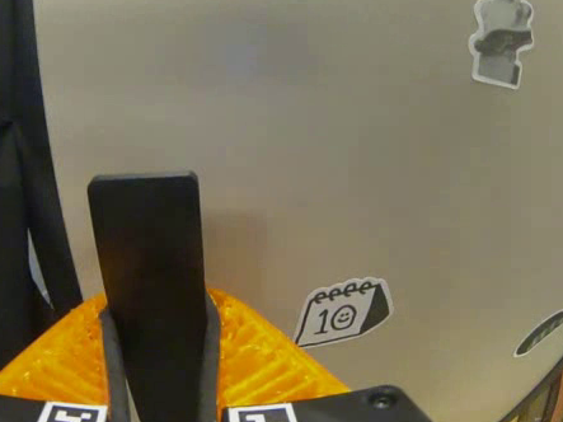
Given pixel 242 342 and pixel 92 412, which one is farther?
pixel 242 342

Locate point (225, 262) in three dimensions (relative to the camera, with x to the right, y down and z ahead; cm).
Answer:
(-2.1, 2.3, 15.7)

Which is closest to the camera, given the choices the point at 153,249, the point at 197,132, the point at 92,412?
the point at 92,412

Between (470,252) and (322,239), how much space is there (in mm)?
83

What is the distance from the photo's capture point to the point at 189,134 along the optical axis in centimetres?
13.4

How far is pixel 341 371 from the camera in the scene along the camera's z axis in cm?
20.1

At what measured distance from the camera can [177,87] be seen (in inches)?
4.98

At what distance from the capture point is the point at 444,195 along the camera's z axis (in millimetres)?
167

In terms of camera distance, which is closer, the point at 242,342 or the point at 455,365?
the point at 242,342

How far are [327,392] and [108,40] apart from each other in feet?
0.453

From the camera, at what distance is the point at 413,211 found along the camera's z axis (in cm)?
16.6

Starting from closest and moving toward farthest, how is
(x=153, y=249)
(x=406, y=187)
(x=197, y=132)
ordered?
(x=153, y=249)
(x=197, y=132)
(x=406, y=187)

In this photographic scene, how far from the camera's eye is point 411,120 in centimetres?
14.9

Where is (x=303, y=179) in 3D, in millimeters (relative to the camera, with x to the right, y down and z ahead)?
(8, -13, 149)

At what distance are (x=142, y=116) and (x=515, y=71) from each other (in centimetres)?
15.6

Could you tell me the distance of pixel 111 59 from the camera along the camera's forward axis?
118 millimetres

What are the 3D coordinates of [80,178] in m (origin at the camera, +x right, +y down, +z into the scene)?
(-0.070, -0.011, 0.131)

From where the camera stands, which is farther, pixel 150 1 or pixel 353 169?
pixel 353 169

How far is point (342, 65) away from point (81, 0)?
0.315 feet

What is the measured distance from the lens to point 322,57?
133mm

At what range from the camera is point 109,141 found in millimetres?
129

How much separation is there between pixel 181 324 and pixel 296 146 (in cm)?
7.8

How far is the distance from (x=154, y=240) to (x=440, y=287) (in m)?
0.145
